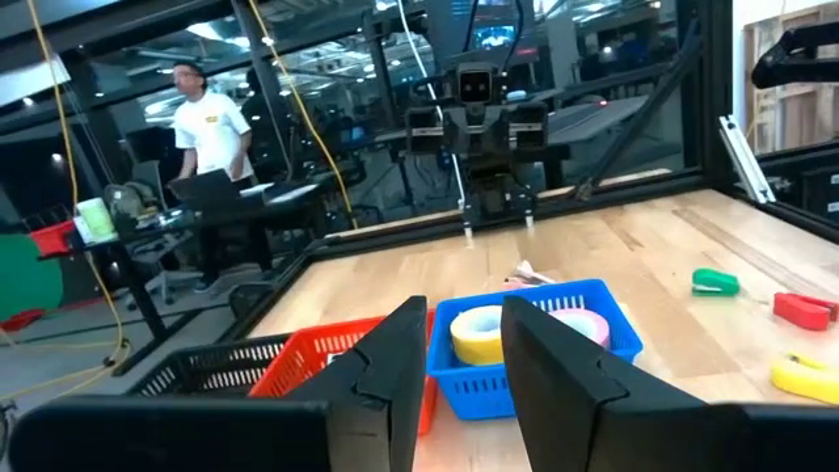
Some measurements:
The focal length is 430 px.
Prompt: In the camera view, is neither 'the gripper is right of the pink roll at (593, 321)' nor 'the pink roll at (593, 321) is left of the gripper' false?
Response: no

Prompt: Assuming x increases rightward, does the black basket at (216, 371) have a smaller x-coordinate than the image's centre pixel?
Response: yes

